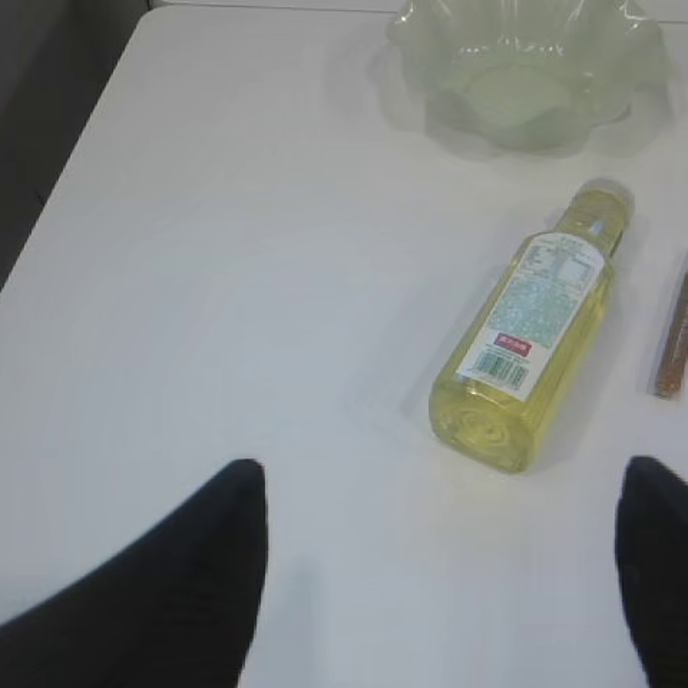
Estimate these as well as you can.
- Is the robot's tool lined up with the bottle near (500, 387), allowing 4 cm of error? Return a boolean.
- false
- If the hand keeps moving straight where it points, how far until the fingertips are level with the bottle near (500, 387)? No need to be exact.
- about 0.21 m
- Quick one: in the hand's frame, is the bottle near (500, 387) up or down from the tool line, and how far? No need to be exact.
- 0.08 m down
